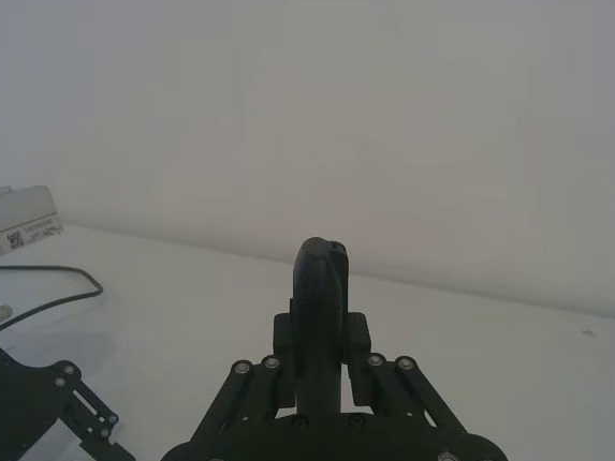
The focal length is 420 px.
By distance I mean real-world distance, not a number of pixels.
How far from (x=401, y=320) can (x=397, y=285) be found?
0.191 feet

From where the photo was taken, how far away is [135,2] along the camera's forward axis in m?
0.48

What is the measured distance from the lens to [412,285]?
49.1 centimetres

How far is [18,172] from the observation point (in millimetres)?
657

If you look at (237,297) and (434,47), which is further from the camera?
(237,297)

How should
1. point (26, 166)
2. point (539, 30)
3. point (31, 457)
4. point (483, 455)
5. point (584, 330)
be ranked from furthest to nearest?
point (26, 166)
point (584, 330)
point (539, 30)
point (31, 457)
point (483, 455)

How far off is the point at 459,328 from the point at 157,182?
433 millimetres

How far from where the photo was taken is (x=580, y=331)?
43.6 centimetres

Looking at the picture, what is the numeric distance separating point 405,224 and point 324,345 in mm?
376

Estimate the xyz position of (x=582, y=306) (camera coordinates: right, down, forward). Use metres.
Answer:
(0.321, 0.089, 0.491)

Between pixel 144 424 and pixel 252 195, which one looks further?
pixel 252 195

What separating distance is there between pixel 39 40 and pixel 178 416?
51.4cm

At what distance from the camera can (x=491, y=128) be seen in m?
0.44

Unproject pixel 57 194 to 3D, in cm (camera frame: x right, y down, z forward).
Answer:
(-39.1, -5.6, 65.1)

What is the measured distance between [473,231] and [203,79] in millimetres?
365

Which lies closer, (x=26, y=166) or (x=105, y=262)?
(x=105, y=262)

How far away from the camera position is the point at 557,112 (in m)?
0.41

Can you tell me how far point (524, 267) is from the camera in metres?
0.49

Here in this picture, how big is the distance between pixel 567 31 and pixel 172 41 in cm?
41.1

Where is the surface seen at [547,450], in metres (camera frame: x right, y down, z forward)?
(0.181, 0.167, 0.315)

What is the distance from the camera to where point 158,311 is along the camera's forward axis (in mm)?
438

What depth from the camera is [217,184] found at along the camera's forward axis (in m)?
0.56

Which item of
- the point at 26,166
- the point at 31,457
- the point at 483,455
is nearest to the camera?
the point at 483,455
